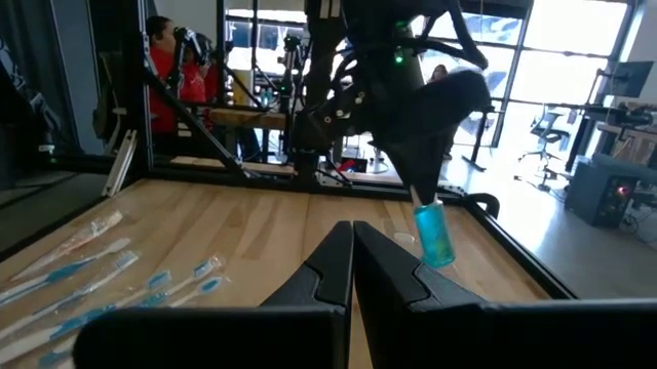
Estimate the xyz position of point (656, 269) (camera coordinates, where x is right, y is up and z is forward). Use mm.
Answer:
(2241, -599, 2250)

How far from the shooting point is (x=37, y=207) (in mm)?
560

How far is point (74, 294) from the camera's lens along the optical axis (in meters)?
0.371

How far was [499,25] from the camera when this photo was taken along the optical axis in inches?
172.42

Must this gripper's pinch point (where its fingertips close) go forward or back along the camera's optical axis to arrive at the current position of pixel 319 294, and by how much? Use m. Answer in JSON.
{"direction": "back", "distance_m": 0.047}

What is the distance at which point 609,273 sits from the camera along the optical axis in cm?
213.1

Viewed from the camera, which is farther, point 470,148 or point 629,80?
point 470,148

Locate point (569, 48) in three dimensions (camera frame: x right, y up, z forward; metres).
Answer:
(3.172, 1.732, 4.316)

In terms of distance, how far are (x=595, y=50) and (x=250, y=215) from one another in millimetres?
5429

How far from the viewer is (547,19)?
427.7 centimetres

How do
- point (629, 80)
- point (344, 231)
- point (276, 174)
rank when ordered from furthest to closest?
point (629, 80)
point (276, 174)
point (344, 231)

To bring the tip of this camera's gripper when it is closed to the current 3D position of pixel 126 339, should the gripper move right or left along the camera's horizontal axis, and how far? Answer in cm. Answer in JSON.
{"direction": "left", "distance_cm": 3.2}

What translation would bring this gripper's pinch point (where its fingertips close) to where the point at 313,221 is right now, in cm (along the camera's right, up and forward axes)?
(-3.4, -5.6, 50.3)

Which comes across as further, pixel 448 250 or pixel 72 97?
pixel 72 97

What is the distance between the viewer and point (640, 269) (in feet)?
7.316

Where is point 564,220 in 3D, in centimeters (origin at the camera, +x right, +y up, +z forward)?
(208.2, -34.9, 289.8)

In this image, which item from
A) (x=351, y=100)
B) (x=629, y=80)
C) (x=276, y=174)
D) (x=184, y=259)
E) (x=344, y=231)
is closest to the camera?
(x=344, y=231)

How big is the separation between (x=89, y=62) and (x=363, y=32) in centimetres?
365.0

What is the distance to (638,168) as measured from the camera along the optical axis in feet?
9.043

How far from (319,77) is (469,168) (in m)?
4.034

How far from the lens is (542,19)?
4.288 m

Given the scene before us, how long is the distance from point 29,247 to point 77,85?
3.194 m

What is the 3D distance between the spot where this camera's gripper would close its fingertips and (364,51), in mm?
216

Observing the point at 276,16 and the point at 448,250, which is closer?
the point at 448,250

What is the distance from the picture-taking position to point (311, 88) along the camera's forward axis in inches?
24.09

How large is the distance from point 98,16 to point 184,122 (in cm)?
332.8

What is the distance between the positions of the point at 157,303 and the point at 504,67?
5.178 meters
